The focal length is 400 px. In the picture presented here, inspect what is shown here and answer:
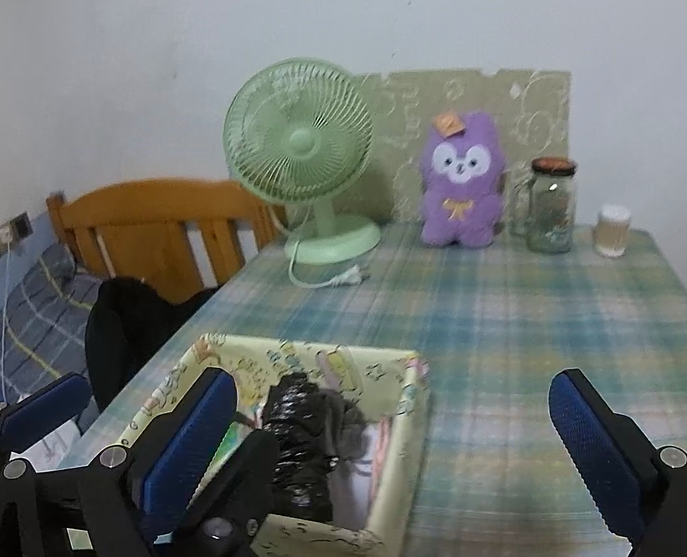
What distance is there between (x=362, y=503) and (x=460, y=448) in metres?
0.099

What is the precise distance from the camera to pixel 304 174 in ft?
1.794

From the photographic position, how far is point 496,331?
0.435 metres

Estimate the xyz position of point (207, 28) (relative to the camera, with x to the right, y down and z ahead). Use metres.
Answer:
(-0.298, -0.507, 0.672)

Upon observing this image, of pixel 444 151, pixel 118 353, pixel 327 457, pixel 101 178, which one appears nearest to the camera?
pixel 327 457

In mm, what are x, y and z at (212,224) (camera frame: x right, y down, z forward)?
(-306, -123, 888)

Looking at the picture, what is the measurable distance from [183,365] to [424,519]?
22.8cm

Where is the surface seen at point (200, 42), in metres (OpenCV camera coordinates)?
(-0.318, -0.486, 0.693)

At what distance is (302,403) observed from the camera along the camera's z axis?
0.252m

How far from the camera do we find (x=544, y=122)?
57.2cm

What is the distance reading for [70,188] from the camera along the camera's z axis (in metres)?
1.067

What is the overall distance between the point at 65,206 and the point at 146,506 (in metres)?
1.390

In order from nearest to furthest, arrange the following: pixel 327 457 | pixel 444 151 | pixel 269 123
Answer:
pixel 327 457, pixel 269 123, pixel 444 151

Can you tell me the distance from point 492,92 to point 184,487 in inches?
26.69

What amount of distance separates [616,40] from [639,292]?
416mm

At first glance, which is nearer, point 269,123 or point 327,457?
point 327,457

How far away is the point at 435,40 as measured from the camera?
565mm

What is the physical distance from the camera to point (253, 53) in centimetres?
67.3

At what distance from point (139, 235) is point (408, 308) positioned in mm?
836

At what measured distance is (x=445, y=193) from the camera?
0.599 m

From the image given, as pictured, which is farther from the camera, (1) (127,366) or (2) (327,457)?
(1) (127,366)

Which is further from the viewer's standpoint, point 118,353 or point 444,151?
point 118,353

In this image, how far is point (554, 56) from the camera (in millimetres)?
508
